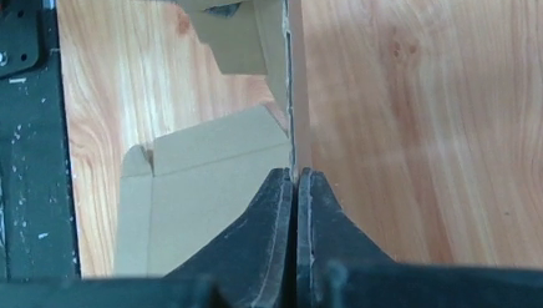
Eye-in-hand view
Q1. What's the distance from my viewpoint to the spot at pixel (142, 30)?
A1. 42.9 cm

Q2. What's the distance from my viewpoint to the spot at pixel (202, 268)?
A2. 8.2 cm

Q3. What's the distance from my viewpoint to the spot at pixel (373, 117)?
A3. 36.2 cm

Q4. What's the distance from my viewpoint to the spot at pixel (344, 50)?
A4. 37.4 cm

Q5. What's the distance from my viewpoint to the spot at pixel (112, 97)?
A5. 43.1 cm

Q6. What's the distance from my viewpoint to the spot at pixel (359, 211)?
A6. 35.9 cm

